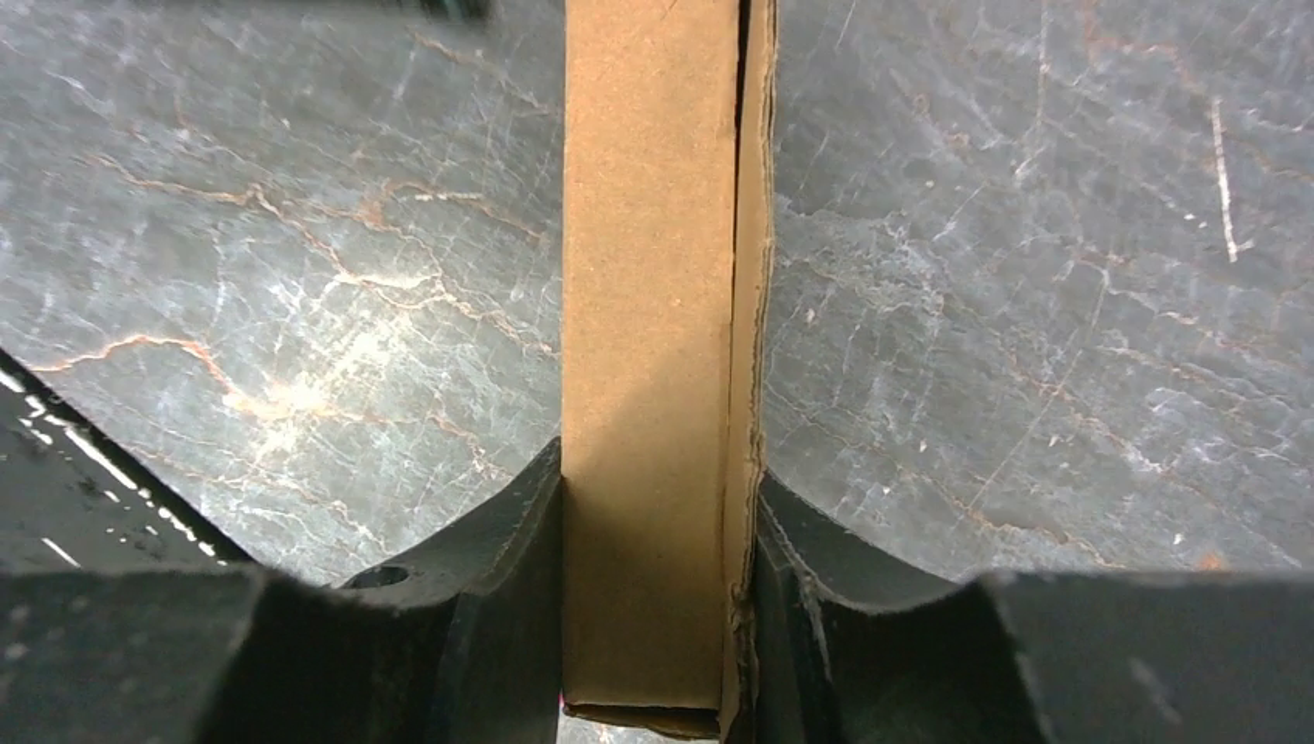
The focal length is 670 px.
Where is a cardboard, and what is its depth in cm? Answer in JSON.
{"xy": [668, 65], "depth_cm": 11.1}
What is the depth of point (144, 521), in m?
0.264
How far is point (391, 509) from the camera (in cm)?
26.9
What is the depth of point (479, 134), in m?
0.265
